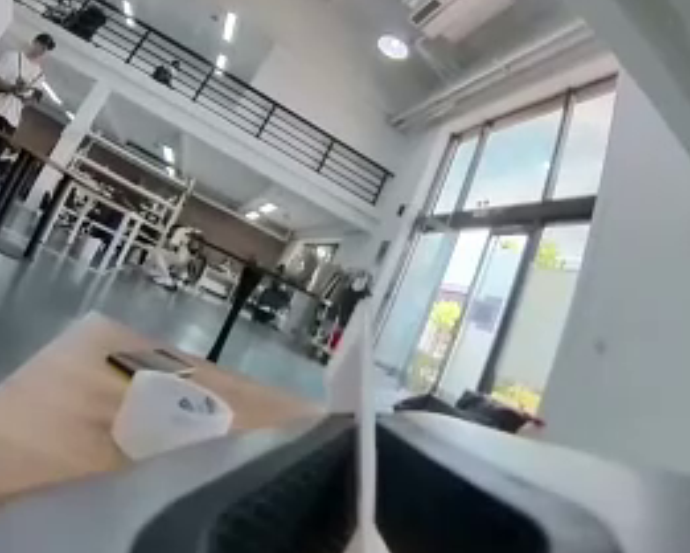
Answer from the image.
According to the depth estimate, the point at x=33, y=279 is 2.39 m from the camera.
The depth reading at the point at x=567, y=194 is 4.13 m.
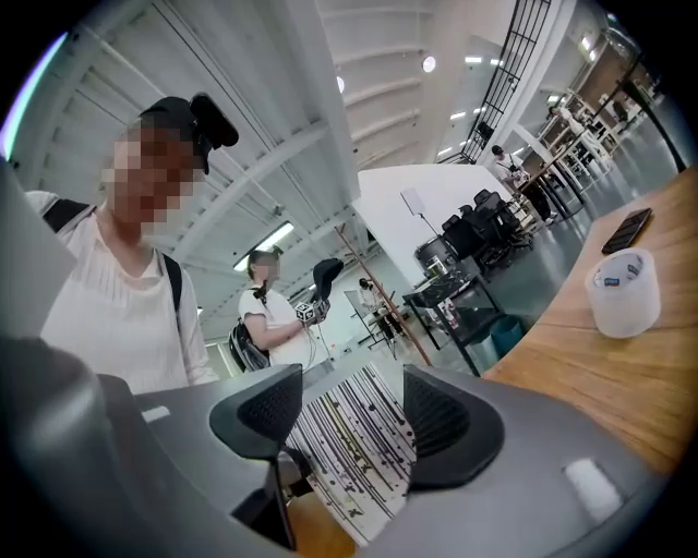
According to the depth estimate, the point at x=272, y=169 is 1.49 m from the camera.
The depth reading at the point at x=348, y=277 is 4.79 m.
